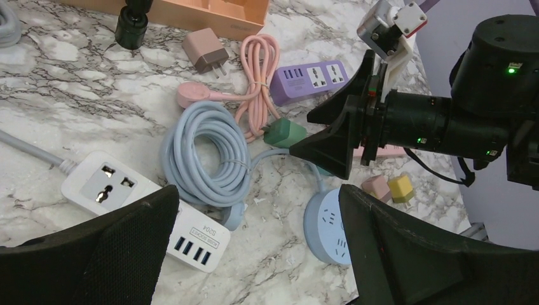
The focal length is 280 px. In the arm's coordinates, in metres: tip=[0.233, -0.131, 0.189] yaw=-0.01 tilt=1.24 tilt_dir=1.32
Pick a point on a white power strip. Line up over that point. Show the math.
White power strip: at (103, 185)
Going straight down, the gripper lands at: (166, 214)
Offset right in the image ≈ -0.064 m
Offset up in the image ≈ 0.018 m
Image right, in the arm's axes = (cos(yaw), sin(yaw)) = (cos(-0.01), sin(-0.01)) = (1.000, -0.010)
Image up, in the arm's axes = (-sin(yaw), cos(yaw)) = (0.010, 1.000)
Move = offset right · image right + offset up · image up = -0.064 · (1.000, -0.010) + 0.018 · (0.010, 1.000) = (-0.064, 0.019) m
Target = tip + move = (0.233, -0.131) + (-0.064, 0.019) = (0.169, -0.112) m
Distance to move = √((-0.064)² + 0.019²) = 0.067 m
Lined up before the move (within 0.02 m)? 0.067 ≥ 0.02, so no
